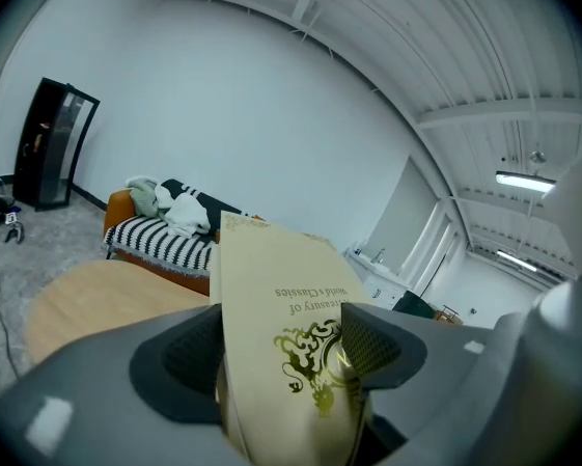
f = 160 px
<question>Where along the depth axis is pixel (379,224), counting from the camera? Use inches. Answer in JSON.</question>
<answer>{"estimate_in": 80.0}</answer>
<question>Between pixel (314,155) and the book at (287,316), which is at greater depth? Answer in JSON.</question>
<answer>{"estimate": "pixel (314,155)"}</answer>
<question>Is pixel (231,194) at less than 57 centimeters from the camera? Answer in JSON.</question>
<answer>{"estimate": false}</answer>
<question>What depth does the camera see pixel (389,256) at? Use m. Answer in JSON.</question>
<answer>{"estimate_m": 2.374}</answer>
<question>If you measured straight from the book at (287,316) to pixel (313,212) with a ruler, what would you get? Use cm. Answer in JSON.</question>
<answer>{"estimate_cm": 160.8}</answer>
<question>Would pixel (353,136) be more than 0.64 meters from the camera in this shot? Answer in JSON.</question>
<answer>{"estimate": true}</answer>
